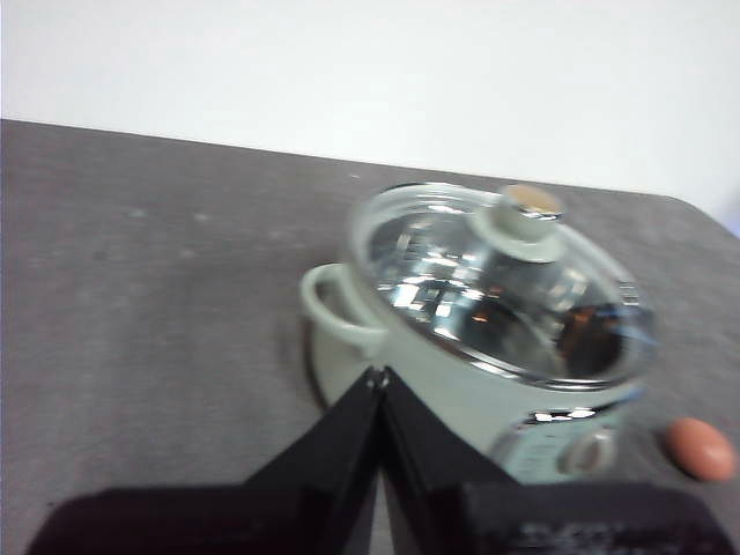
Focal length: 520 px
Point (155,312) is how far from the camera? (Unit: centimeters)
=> about 44.9 cm
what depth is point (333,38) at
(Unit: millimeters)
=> about 696 mm
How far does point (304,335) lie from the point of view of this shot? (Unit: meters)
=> about 0.476 m
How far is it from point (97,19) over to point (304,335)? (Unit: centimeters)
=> about 45.7 cm
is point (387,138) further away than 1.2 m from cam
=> no
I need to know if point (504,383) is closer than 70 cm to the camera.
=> yes
